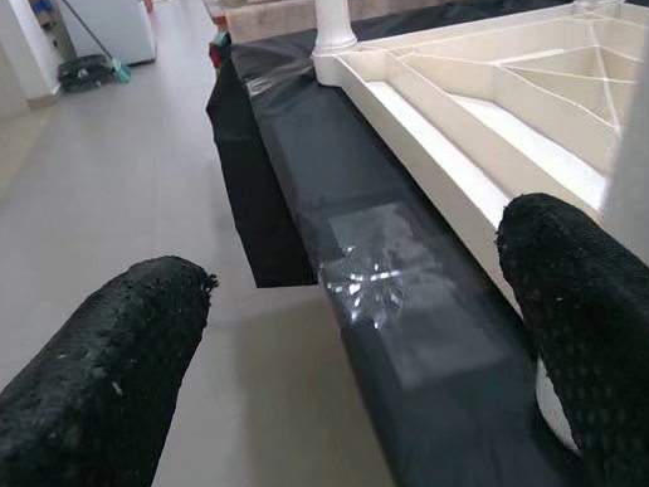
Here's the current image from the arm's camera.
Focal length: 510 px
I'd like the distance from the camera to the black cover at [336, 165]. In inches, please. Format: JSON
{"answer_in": 16.5}
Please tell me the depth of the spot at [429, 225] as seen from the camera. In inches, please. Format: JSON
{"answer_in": 13.0}
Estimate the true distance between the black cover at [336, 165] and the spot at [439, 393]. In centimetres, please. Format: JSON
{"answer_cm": 23.9}
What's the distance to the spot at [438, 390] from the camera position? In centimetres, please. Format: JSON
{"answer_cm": 22.4}
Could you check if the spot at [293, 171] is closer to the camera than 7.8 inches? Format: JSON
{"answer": false}
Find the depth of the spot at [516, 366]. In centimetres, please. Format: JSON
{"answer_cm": 22.9}
